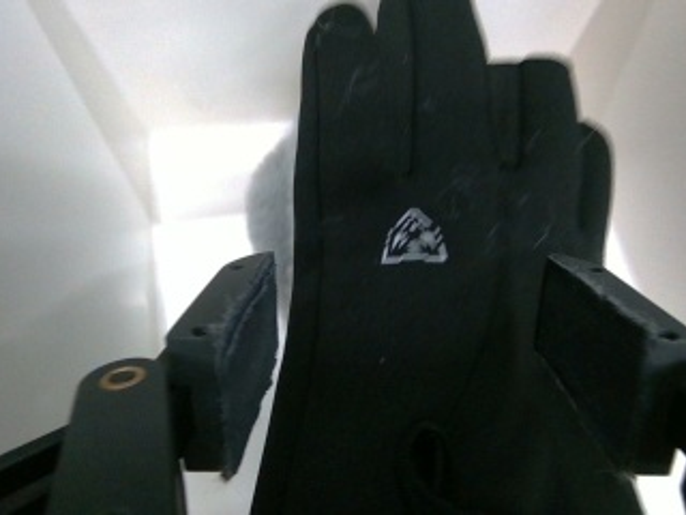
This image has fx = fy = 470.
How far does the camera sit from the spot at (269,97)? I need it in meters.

~0.223m

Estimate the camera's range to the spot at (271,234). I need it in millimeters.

~215mm

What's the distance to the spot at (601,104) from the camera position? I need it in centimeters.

~21.1cm

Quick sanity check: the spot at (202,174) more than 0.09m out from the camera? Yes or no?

yes

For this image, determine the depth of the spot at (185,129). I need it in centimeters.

~23.2cm

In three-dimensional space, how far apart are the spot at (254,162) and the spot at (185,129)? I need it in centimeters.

~3.8cm

